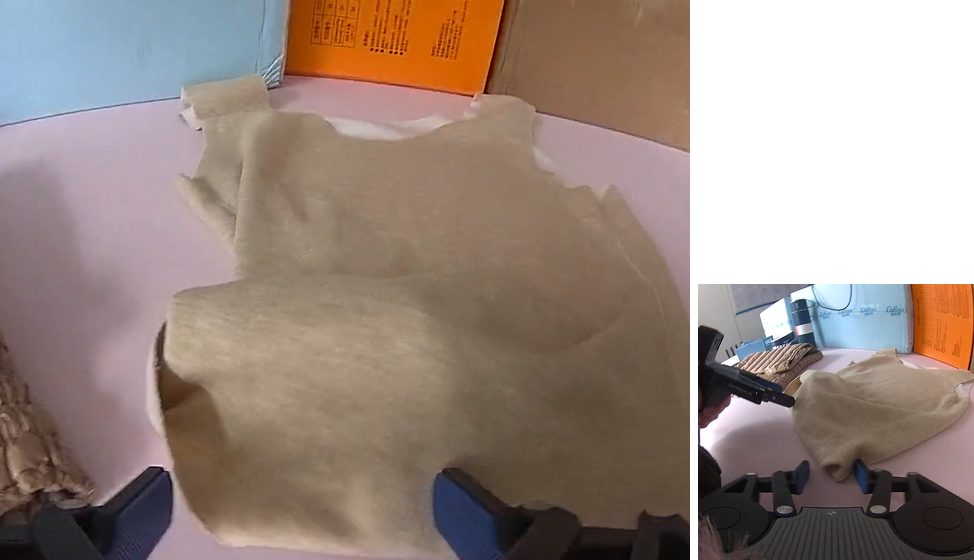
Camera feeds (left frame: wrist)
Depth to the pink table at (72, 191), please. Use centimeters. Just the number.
30

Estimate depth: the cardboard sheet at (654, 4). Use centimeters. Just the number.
45

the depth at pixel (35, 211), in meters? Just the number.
0.28

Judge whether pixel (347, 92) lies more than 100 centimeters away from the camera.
No.

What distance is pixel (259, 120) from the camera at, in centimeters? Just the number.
37

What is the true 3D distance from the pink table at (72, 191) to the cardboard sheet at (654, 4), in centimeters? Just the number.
54

